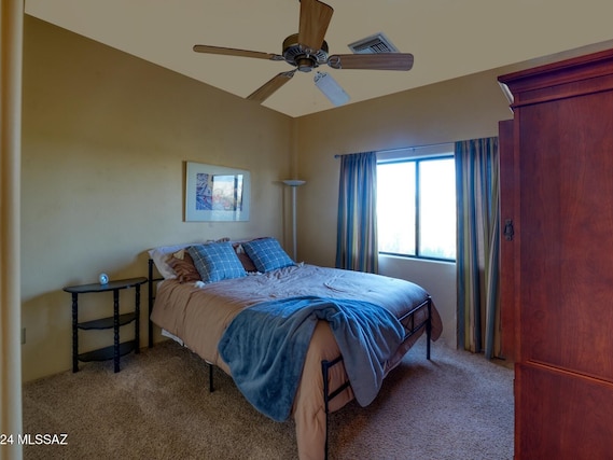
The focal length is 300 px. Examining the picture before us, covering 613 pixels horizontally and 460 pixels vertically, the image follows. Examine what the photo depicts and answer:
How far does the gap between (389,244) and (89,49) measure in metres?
3.57

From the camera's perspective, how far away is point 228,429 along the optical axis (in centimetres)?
189

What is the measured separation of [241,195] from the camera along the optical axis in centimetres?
393

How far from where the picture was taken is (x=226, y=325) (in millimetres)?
2076

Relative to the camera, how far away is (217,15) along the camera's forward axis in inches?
86.4

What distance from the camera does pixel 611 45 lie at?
7.69 feet

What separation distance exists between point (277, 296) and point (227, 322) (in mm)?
424

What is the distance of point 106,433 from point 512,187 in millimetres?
2499

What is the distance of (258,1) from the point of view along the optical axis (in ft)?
6.63

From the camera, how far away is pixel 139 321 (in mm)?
3009

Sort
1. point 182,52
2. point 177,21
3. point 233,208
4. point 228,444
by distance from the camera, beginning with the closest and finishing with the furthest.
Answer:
point 228,444
point 177,21
point 182,52
point 233,208

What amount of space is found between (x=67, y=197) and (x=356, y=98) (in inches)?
125

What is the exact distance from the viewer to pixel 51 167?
8.46ft

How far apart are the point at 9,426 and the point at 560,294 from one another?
1.24 meters

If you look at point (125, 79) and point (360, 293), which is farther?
point (125, 79)

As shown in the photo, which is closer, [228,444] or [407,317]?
[228,444]

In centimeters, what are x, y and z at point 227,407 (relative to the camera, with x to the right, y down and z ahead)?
(-54, 123, 211)

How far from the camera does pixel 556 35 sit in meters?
2.26

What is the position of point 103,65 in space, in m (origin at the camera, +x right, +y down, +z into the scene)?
(-1.84, -1.50, 2.82)

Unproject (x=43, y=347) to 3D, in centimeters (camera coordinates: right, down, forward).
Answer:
(-215, 96, 256)

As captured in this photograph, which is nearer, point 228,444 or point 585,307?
point 585,307

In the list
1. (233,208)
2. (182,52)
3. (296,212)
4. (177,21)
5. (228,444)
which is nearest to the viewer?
(228,444)

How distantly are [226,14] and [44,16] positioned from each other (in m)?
1.49
